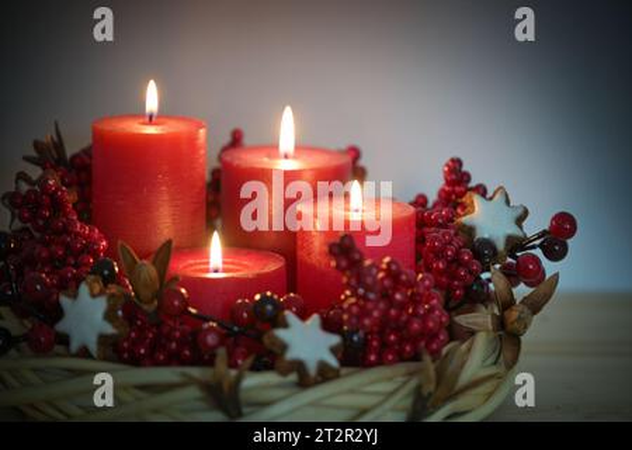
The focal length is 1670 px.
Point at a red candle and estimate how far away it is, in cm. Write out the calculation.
Pixel: (275, 198)
Opposite edges: (236, 245), (302, 148)
Apparent size = √((302 − 236)² + (245 − 148)²) = 117 px
Physical size ≈ 7.1 cm
Depth = focal length × physical size ÷ apparent size = 1670 × 7.1 ÷ 117 = 101.3 cm
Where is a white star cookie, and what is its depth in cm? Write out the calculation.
Pixel: (305, 349)
Opposite edges: (275, 328), (337, 373)
Apparent size = √((337 − 275)² + (373 − 328)²) = 77 px
Physical size ≈ 3.9 cm
Depth = focal length × physical size ÷ apparent size = 1670 × 3.9 ÷ 77 = 84.6 cm
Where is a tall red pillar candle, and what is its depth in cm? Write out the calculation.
Pixel: (149, 180)
Opposite edges: (148, 89), (155, 249)
Apparent size = √((155 − 148)² + (249 − 89)²) = 160 px
Physical size ≈ 9.5 cm
Depth = focal length × physical size ÷ apparent size = 1670 × 9.5 ÷ 160 = 99.2 cm
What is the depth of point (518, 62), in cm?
117.4
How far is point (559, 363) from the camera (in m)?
1.06
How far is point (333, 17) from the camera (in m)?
1.17
